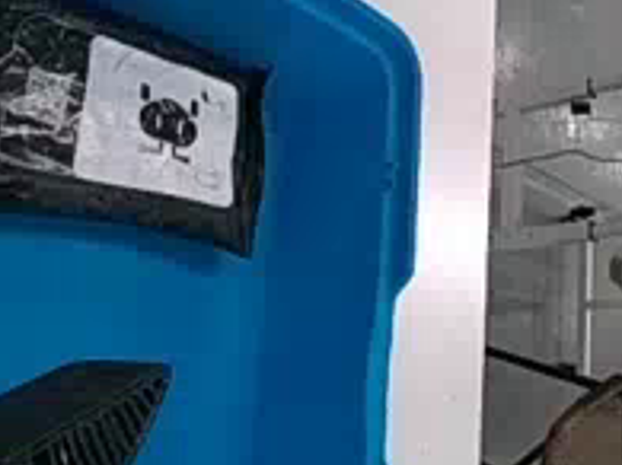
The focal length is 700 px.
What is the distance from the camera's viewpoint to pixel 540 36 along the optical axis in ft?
7.299

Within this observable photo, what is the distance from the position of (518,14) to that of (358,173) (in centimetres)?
203.5

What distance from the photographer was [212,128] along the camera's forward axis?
0.294 meters

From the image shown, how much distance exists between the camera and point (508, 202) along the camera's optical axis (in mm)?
1238

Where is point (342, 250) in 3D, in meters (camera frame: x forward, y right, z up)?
(0.326, 0.016, -0.008)

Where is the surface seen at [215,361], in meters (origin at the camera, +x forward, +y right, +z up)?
(0.331, -0.042, -0.058)

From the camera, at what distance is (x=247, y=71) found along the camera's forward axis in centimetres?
31.8

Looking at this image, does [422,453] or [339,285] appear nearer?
[339,285]

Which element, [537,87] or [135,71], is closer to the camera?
[135,71]

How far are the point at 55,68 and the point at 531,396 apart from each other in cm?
196.2

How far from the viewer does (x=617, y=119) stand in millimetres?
2617

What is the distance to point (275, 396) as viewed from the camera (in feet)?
1.096

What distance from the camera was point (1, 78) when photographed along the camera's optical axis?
242mm

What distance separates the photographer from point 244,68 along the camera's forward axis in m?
0.319

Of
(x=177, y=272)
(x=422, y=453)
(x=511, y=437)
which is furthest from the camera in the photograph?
(x=511, y=437)

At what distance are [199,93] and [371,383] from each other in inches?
5.65

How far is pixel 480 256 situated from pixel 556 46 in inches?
81.10

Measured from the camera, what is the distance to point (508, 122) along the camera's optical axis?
1.259 metres

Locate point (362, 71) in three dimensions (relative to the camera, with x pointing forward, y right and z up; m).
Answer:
(0.327, 0.025, 0.077)

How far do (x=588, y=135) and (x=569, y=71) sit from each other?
0.251 m

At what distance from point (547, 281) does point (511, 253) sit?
21.7cm

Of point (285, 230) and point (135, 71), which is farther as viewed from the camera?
point (285, 230)

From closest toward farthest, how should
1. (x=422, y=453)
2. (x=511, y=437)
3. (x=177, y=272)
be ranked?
1. (x=177, y=272)
2. (x=422, y=453)
3. (x=511, y=437)
